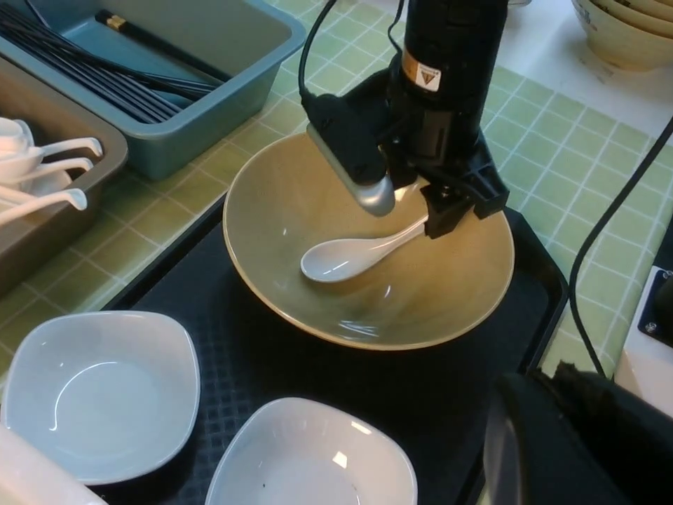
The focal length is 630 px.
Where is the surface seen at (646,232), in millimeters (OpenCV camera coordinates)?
(306, -20, 644)

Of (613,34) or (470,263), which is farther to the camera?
(613,34)

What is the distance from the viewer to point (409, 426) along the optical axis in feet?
1.53

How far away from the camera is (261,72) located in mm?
572

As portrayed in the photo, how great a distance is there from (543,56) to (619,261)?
334mm

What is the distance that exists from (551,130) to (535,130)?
1.9 cm

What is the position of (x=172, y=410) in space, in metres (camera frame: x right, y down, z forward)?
(-0.113, 0.109, 0.432)

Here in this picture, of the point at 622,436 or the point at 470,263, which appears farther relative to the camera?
the point at 470,263

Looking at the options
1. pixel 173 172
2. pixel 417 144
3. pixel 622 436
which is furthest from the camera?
pixel 173 172

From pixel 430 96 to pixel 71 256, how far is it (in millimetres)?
322

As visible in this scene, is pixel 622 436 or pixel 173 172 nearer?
pixel 622 436

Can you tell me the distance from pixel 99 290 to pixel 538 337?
0.36 metres

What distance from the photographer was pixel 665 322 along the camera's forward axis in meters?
0.57

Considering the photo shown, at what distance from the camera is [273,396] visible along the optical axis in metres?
0.47

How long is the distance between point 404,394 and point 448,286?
0.10 m

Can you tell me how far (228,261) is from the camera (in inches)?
21.16

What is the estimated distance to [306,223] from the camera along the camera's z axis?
0.55 metres

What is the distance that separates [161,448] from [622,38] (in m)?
0.67

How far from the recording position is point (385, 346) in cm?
42.6

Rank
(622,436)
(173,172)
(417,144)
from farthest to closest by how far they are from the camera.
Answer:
1. (173,172)
2. (417,144)
3. (622,436)

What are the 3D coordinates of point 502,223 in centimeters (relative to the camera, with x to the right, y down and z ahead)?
(13.0, -2.3, 50.6)

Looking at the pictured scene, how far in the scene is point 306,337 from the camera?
50.0cm

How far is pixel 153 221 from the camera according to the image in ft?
1.83
